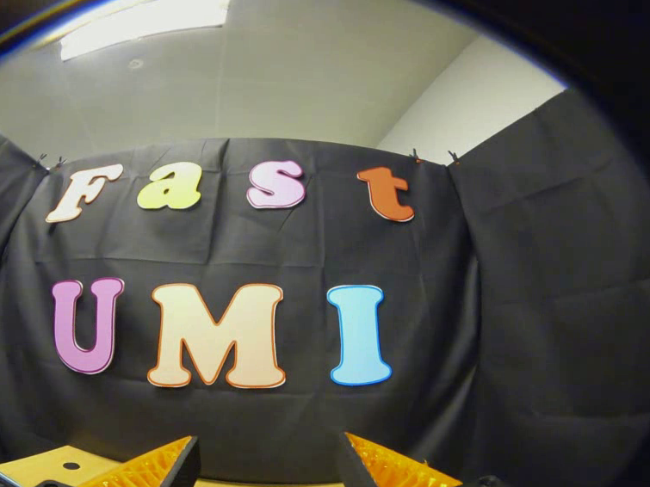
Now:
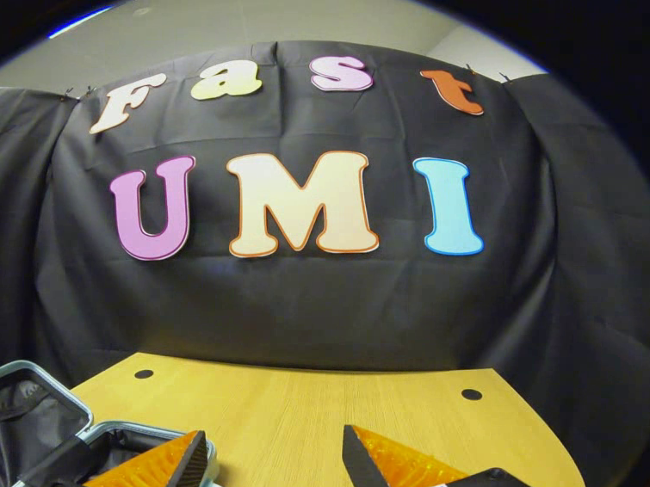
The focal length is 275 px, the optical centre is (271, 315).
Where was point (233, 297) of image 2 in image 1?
[150, 418]
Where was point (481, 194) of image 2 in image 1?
[394, 318]
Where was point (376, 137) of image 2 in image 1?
[296, 265]
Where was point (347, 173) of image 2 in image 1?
[261, 309]
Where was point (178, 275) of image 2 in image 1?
[104, 390]
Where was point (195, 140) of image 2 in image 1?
[129, 258]
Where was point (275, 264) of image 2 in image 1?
[187, 394]
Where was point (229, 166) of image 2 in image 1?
[154, 294]
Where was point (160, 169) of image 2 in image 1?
[94, 287]
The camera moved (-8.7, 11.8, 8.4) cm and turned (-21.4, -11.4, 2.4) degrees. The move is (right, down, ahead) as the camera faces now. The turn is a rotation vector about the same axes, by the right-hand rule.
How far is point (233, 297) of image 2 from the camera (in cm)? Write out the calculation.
Match in image 1: (150, 418)
Lens distortion: too large to triangulate
Depth ≈ 73.4 cm
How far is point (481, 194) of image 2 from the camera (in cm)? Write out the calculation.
Match in image 1: (394, 318)
Lens distortion: too large to triangulate
Depth ≈ 53.9 cm
